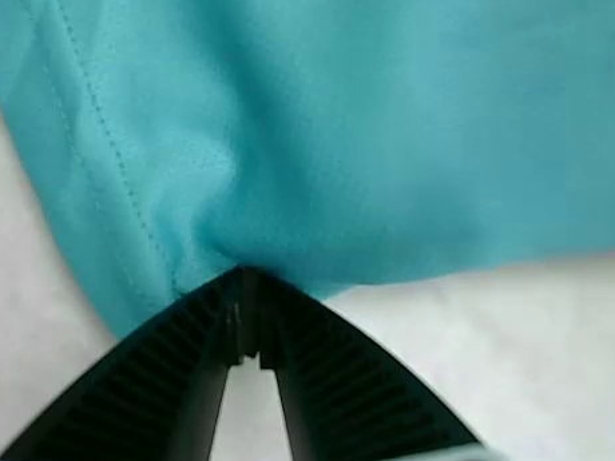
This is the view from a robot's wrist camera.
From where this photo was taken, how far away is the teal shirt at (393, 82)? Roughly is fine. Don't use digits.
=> twelve centimetres
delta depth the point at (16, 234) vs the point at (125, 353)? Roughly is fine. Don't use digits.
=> three centimetres
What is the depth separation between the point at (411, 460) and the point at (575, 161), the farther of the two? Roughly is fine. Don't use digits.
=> four centimetres
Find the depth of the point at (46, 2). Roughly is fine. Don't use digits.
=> twelve centimetres
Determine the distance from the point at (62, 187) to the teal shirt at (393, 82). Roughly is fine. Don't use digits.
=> seven centimetres
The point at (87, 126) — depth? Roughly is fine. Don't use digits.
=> twelve centimetres
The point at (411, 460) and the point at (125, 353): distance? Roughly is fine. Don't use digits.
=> five centimetres
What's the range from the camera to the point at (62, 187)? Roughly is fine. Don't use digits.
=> thirteen centimetres
